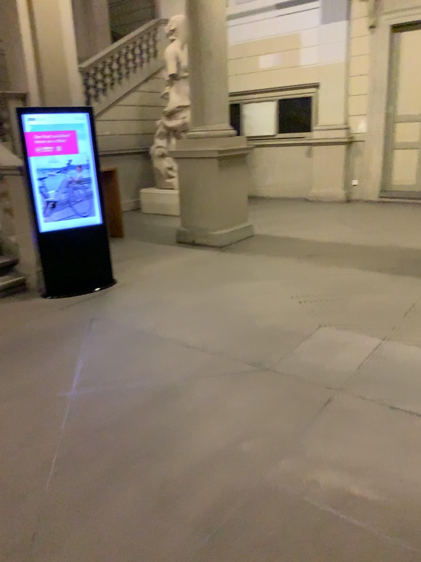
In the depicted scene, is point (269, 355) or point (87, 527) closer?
point (87, 527)

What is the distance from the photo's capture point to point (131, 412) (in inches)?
105

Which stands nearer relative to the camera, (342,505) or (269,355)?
(342,505)

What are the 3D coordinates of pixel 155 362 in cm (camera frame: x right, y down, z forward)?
(-38, 61, 324)

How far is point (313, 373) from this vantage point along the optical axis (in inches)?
118

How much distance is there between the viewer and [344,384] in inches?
112

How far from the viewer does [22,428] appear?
8.39 ft

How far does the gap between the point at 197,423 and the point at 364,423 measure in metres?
0.88

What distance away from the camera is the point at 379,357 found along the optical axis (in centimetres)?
314

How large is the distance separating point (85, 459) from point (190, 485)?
22.4 inches

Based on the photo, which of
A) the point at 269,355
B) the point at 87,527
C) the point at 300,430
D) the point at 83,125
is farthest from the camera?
the point at 83,125

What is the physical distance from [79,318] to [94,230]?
115 cm

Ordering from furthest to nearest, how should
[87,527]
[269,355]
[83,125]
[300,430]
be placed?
[83,125], [269,355], [300,430], [87,527]

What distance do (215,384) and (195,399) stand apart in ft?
0.68

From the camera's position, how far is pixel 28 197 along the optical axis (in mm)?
4699

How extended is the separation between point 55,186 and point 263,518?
3760mm

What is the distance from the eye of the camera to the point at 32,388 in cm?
297

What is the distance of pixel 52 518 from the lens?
1.94 metres

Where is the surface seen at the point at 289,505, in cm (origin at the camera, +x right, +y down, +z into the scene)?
(33, 96, 194)

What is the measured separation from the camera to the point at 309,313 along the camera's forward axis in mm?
3986

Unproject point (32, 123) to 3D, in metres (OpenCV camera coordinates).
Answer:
(-1.68, -1.44, 4.42)

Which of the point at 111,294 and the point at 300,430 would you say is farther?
the point at 111,294

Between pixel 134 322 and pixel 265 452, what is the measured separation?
1.99 metres
